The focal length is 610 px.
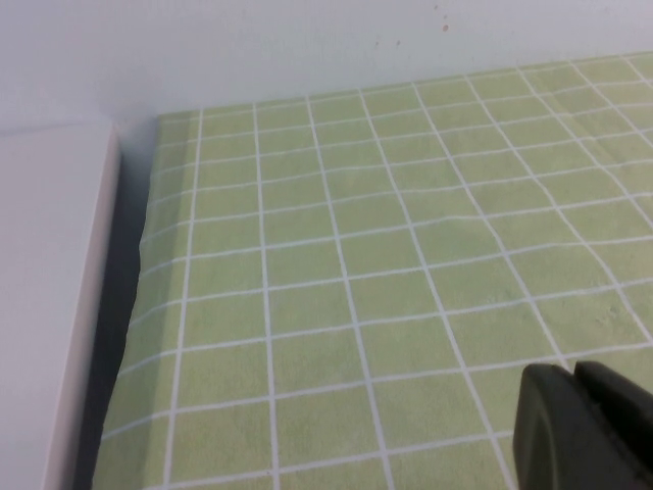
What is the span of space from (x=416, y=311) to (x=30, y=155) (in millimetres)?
380

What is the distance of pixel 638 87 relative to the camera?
551 mm

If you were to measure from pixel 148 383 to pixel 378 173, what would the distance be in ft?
0.780

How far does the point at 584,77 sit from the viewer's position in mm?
574

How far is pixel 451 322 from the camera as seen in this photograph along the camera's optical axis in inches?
13.61

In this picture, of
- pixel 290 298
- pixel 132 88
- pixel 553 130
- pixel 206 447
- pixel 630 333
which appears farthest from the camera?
pixel 132 88

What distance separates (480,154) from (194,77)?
26.7 cm

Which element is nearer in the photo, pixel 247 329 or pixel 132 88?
pixel 247 329

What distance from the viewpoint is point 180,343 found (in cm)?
34.9

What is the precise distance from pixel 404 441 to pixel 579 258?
0.556ft

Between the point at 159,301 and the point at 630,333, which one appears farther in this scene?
the point at 159,301

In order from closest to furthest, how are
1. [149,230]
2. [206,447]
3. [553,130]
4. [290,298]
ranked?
[206,447], [290,298], [149,230], [553,130]

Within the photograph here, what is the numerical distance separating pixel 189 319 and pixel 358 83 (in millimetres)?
326

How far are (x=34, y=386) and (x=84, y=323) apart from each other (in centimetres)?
5.6

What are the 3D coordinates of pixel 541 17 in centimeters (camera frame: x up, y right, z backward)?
(21.9, 20.2, -57.6)

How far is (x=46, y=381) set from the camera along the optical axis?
0.338 metres

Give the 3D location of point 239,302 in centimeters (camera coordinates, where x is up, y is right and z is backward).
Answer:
(-3.0, -5.1, -37.2)

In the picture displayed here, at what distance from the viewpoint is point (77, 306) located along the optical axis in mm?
384

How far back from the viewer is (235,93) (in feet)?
1.908

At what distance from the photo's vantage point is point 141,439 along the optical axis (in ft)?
0.989

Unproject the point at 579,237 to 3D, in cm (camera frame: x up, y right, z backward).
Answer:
(1.0, 16.2, -39.3)

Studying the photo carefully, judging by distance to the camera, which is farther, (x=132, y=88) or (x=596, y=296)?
(x=132, y=88)

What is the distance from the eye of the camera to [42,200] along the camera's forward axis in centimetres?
48.1
